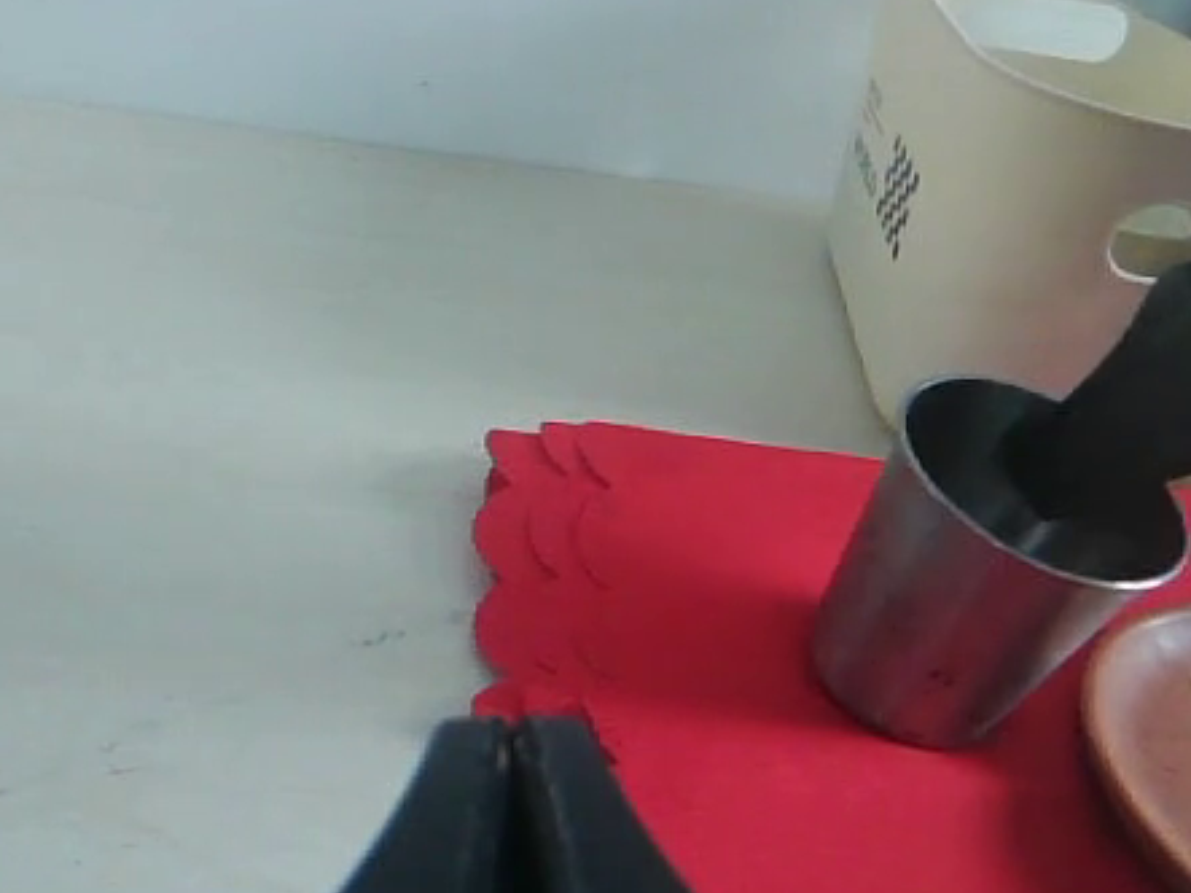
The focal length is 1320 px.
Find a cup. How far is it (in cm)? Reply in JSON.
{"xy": [963, 595], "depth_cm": 31.8}
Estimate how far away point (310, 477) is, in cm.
42.4
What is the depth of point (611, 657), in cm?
35.9
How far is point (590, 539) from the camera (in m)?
0.40
